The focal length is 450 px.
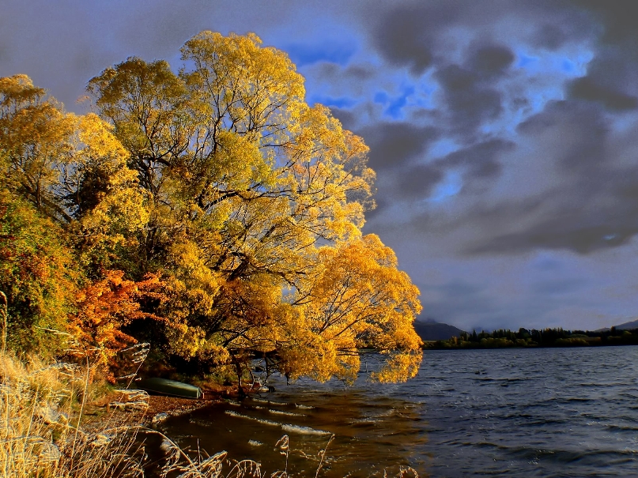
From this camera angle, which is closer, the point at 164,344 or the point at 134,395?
the point at 134,395

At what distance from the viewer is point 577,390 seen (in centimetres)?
2453

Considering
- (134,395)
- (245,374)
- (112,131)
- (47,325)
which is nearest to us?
(134,395)

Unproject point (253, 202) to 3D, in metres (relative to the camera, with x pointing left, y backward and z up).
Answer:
(2.95, -20.13, 1.64)

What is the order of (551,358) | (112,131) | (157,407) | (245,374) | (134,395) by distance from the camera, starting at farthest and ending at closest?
(551,358), (245,374), (112,131), (157,407), (134,395)

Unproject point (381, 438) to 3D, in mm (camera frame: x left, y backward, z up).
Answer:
(-1804, -12938, -5779)

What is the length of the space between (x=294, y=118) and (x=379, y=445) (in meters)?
14.8

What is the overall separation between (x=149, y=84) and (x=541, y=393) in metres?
25.2

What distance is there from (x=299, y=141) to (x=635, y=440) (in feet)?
53.3

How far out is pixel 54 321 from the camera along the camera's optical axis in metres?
12.5

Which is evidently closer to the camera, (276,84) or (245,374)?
(276,84)

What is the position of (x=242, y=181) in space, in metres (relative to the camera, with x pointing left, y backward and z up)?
(3.31, -19.30, 2.49)

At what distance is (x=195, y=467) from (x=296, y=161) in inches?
689

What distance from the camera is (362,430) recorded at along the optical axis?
14100mm

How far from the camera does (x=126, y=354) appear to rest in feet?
57.0

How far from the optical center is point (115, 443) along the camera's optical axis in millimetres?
9886

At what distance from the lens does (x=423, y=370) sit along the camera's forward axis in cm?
4705

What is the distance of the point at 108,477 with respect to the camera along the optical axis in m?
7.43

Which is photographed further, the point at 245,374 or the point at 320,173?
the point at 245,374

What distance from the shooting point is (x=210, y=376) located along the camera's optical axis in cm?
2340

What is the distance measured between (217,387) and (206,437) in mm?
10409

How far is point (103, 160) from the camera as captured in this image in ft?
56.5

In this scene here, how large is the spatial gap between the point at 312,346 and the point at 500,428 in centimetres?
759
